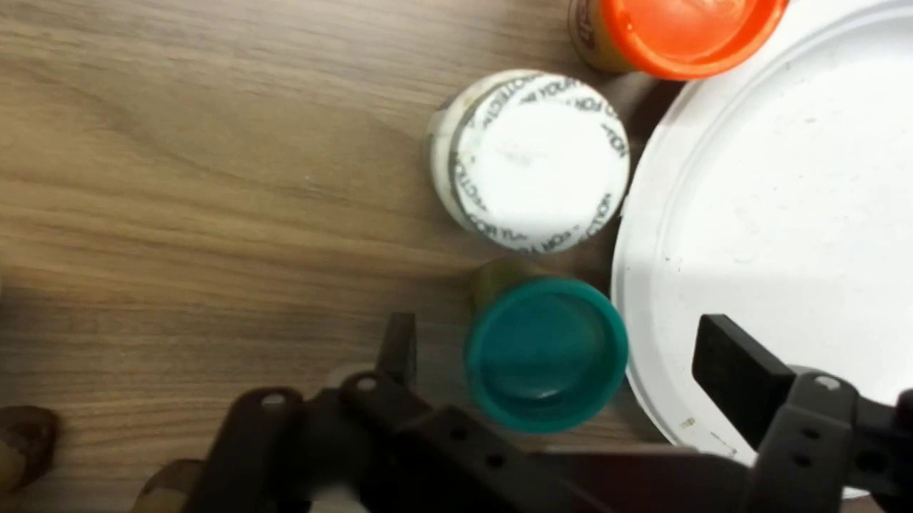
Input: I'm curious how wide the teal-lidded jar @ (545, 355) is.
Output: Something like 5.1 cm.
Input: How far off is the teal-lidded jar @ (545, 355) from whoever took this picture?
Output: Looks like 16.3 cm.
